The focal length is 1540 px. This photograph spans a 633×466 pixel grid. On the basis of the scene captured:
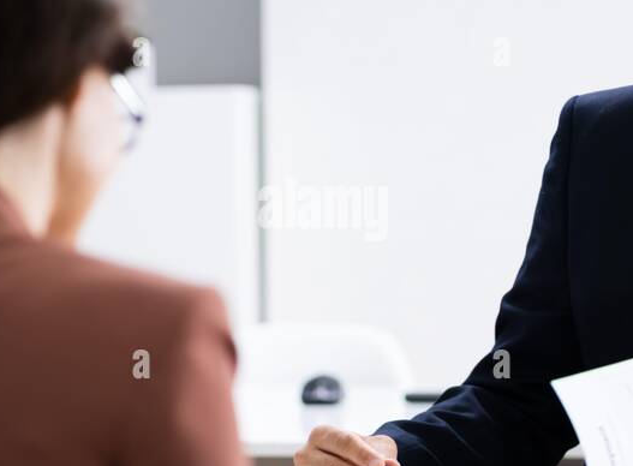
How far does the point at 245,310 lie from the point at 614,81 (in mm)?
1143

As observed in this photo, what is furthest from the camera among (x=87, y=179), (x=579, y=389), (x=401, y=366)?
(x=401, y=366)

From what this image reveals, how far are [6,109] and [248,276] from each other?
297cm

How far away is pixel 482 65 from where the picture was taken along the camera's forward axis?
4.06 metres

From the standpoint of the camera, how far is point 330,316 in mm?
4129

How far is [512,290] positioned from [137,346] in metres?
1.18

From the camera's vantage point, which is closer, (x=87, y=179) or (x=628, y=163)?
(x=87, y=179)

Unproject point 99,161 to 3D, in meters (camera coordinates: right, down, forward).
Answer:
(-0.17, -0.06, 1.21)

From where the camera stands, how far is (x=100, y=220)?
4024mm

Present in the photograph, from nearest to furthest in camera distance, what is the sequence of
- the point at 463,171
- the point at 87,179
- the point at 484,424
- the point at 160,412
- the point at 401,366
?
1. the point at 160,412
2. the point at 87,179
3. the point at 484,424
4. the point at 401,366
5. the point at 463,171

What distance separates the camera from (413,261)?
4.10m

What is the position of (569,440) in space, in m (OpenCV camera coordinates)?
(0.34, 0.28, 2.06)

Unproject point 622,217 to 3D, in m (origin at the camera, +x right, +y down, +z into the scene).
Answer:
(0.41, -0.02, 2.08)

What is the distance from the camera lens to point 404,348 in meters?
4.09

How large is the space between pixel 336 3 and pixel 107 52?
296 cm

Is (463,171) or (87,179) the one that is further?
(463,171)

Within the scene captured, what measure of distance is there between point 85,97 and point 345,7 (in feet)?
9.75

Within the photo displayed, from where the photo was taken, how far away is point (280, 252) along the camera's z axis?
4141 mm

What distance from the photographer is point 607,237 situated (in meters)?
2.08

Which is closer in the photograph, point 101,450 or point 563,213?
point 101,450

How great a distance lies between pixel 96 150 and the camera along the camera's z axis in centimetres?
120

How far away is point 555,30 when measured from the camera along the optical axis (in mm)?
4025

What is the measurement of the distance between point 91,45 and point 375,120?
117 inches
